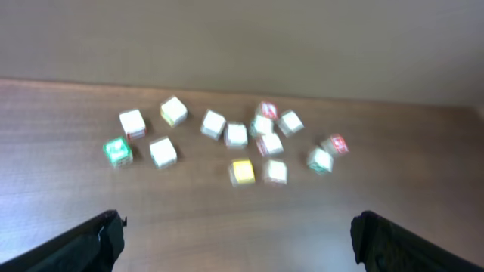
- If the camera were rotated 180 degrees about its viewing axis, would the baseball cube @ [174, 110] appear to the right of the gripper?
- Yes
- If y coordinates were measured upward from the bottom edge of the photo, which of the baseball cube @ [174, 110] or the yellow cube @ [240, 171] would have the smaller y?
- The yellow cube
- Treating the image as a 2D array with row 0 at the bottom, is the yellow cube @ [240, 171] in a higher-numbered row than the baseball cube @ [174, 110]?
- No
